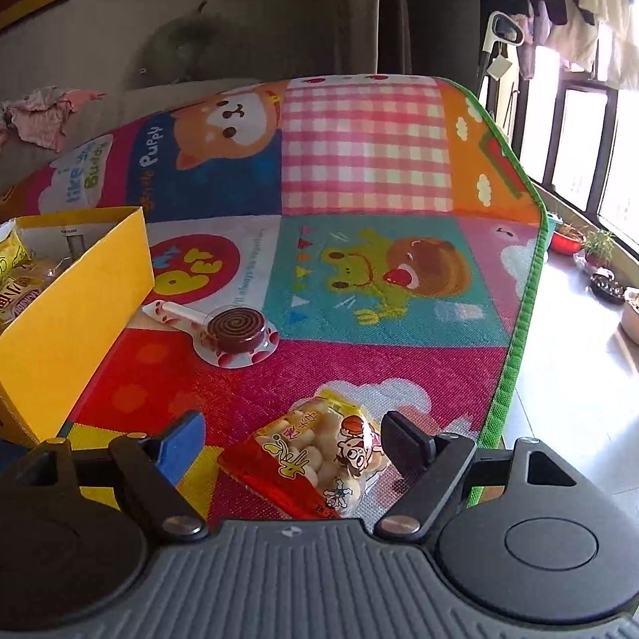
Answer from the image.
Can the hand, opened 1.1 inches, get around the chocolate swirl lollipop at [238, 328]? no
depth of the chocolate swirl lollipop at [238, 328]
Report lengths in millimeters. about 252 millimeters
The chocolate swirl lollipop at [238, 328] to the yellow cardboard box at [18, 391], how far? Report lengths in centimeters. about 14.9 centimeters
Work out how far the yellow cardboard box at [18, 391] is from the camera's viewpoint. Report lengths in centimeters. about 15.4 centimeters
